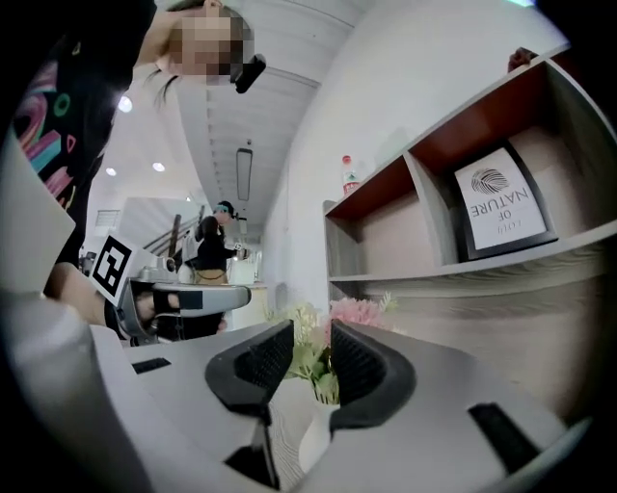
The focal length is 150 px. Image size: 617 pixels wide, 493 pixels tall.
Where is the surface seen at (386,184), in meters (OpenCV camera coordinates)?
(0.193, -0.156, 0.329)

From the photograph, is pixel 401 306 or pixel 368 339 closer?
pixel 368 339

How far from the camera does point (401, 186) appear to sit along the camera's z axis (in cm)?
33.0

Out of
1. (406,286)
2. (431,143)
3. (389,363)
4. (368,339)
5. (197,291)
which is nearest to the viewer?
(389,363)

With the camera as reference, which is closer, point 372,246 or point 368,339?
point 368,339

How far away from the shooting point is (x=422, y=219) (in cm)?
32.2

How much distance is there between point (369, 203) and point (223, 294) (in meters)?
0.442

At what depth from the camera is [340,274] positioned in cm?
47.2

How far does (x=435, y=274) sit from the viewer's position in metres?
0.174

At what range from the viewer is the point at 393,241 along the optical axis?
39.9cm

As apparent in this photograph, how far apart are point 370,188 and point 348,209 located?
0.124 metres

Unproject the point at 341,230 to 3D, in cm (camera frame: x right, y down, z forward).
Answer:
(11.7, -5.6, 52.6)

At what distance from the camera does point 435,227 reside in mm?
190

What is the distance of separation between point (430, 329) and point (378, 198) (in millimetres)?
375

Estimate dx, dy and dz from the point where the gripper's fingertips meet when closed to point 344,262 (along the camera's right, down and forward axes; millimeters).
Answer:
(127, 4, 386)

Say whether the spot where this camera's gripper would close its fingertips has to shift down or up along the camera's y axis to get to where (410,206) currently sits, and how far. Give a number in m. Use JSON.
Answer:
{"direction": "up", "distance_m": 0.163}

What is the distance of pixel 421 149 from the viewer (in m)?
0.209

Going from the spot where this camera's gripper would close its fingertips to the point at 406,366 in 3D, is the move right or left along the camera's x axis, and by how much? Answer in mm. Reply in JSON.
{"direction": "right", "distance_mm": 49}

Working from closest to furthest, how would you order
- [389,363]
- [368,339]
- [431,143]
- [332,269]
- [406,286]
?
[389,363] → [368,339] → [431,143] → [406,286] → [332,269]

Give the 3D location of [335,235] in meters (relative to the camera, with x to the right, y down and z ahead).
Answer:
(0.088, -0.037, 0.507)

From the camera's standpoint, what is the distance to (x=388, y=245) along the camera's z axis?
417 mm

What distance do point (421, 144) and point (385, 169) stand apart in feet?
0.306

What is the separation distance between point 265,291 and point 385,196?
3.900 feet

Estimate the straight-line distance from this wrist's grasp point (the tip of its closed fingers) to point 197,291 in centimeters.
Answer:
10.3

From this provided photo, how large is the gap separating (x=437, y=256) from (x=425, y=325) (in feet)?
0.710

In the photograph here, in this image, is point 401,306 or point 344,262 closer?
point 401,306

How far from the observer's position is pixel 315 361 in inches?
5.25
